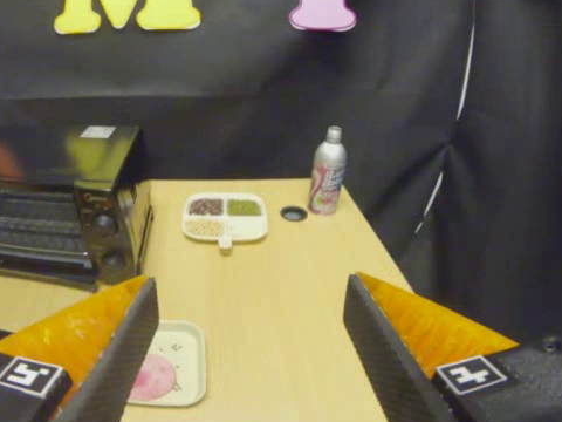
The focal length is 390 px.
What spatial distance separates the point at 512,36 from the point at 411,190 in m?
0.594

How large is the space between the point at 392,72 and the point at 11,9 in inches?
38.90

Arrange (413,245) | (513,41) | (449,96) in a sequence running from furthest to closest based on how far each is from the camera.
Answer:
1. (413,245)
2. (449,96)
3. (513,41)

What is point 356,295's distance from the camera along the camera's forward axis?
14.2 centimetres

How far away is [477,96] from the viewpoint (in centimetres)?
90.2

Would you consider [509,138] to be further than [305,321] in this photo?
Yes

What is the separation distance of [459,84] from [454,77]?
31 millimetres

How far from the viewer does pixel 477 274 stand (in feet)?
3.238

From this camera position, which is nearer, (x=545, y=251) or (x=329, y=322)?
(x=329, y=322)

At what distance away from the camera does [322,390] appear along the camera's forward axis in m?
0.421

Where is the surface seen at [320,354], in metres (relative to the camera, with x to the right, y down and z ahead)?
(0.056, 0.223, 0.475)

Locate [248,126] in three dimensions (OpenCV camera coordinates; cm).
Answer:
(-7.8, -23.6, 90.3)

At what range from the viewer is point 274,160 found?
97.1 cm

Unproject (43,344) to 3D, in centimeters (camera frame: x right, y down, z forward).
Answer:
(-6.8, 5.0, 9.1)

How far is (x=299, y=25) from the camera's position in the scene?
2.576ft

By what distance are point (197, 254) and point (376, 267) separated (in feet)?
1.012

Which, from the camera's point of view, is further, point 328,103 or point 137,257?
point 328,103

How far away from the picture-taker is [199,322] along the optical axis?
506 mm

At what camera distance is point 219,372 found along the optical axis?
1.428 feet

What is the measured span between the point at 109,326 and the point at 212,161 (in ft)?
2.810

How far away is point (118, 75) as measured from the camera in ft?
2.495

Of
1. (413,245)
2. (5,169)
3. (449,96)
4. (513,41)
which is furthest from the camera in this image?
(413,245)

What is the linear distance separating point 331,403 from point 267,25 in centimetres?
84.7
